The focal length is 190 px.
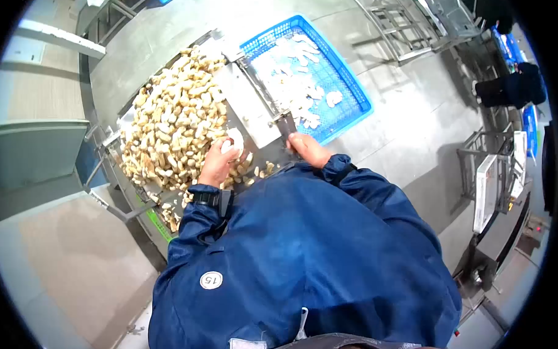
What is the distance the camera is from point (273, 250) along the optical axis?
215mm

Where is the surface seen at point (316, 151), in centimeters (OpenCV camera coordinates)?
(9.2, -5.5, 45.1)

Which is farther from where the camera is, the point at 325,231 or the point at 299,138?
the point at 299,138

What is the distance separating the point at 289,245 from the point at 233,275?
0.257 feet

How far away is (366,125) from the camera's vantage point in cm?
132.9

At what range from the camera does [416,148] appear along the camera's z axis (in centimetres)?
127.4

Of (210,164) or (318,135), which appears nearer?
(210,164)

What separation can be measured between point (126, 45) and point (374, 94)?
2288 mm

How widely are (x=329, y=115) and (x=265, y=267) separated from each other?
29.04 inches

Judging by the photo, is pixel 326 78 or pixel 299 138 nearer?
pixel 299 138

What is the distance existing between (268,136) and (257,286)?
46.3 cm

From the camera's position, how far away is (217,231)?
412 mm

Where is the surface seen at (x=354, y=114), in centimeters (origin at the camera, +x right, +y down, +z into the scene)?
(35.5, -27.6, 80.2)

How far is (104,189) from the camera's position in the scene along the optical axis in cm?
105.5

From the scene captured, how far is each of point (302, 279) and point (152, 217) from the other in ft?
2.912

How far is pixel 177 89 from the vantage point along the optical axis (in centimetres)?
48.1

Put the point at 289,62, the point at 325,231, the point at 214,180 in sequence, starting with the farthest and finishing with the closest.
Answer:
the point at 289,62 > the point at 214,180 > the point at 325,231

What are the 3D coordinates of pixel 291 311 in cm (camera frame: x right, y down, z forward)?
(1.5, 13.6, 15.2)

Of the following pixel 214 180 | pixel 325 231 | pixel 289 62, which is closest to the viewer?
pixel 325 231

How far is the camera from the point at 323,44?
694 mm

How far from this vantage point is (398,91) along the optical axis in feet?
4.124

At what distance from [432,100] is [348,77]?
51.71 inches

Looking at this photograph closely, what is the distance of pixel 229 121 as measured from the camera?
1.917ft
